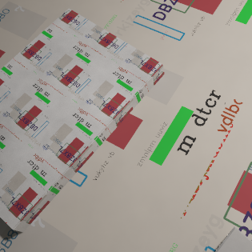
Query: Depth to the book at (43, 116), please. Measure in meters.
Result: 0.366 m
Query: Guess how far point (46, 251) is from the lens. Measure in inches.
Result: 12.6 in
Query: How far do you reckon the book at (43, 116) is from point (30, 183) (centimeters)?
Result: 7.7 cm
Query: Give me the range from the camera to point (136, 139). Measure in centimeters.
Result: 35.1 cm
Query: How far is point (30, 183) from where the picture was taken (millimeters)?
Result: 333 mm
